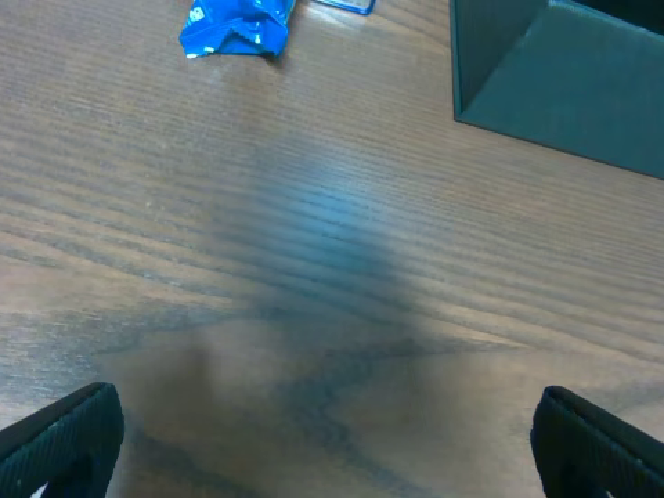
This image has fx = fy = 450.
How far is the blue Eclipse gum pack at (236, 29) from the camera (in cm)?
22.9
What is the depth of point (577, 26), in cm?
19.3
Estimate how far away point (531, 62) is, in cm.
21.3
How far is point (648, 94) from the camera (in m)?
0.221
